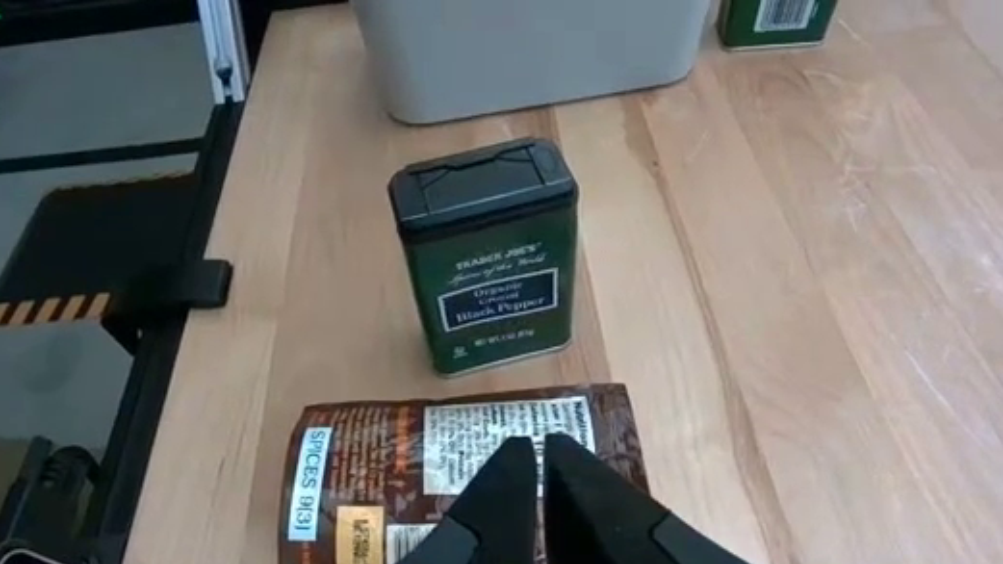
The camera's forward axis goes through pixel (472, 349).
What is the camera-relative position of the brown printed packet, in cm, with the axes x forward, y left, z up?

[21.4, 1.5, -4.2]

